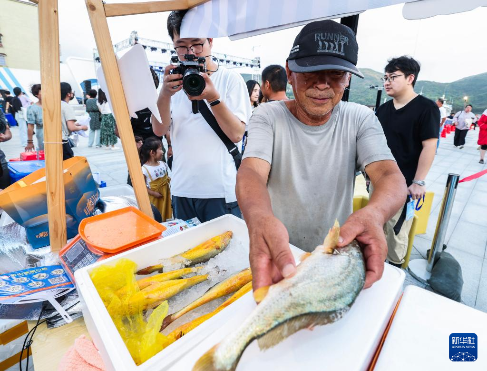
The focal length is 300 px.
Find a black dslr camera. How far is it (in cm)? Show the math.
Pixel: (190, 73)
Edge pixels: (184, 54), (198, 95)
Size in pixels = sqrt((198 - 184)**2 + (95 - 54)**2) = 43 px
Real size ~ 15.3 cm
Distance from the camera = focal length * real size / size in pixels = 300 * 15.3 / 43 = 106.7 cm
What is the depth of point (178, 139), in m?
1.294
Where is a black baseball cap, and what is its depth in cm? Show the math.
Pixel: (324, 48)
Edge pixels: (291, 49), (357, 47)
Size in pixels = sqrt((357 - 291)**2 + (49 - 47)**2) = 66 px
Real size ~ 18.4 cm
Distance from the camera = focal length * real size / size in pixels = 300 * 18.4 / 66 = 83.6 cm
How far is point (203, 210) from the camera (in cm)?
131.7
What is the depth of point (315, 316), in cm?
50.8
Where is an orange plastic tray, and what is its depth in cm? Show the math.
Pixel: (119, 229)
Edge pixels: (80, 233), (164, 226)
Size in pixels = sqrt((164 - 80)**2 + (233 - 226)**2) = 84 px
Real size ~ 25.6 cm
Distance from the camera = focal length * real size / size in pixels = 300 * 25.6 / 84 = 91.4 cm
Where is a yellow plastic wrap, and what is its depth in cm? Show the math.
Pixel: (120, 313)
Edge pixels: (106, 265), (154, 354)
Size in pixels = sqrt((154 - 106)**2 + (354 - 265)**2) = 101 px
Real size ~ 22.7 cm
Distance from the camera = focal length * real size / size in pixels = 300 * 22.7 / 101 = 67.4 cm
